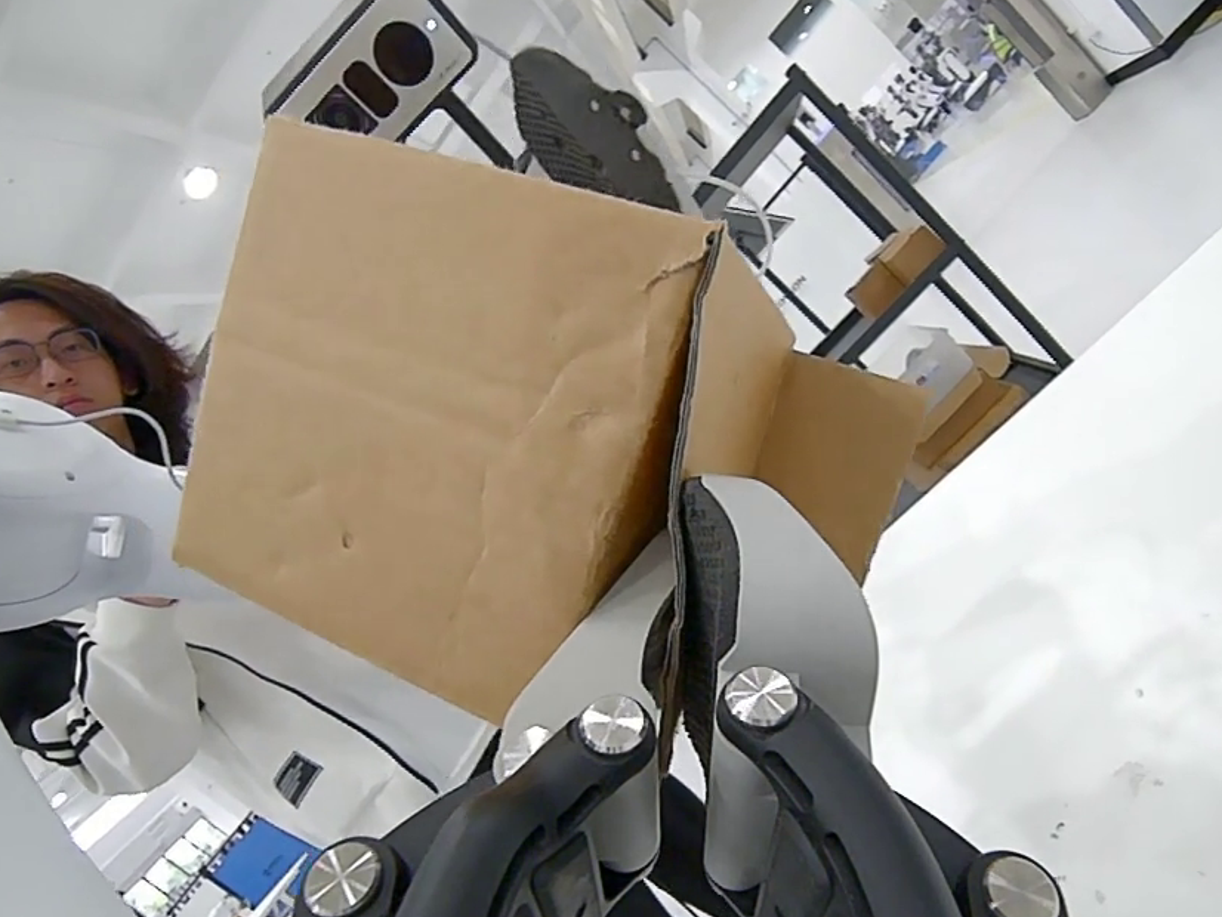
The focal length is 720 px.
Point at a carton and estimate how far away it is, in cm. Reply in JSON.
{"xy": [471, 379], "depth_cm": 11.1}
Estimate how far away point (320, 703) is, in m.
0.710
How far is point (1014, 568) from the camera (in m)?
0.418
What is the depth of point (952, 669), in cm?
40.4
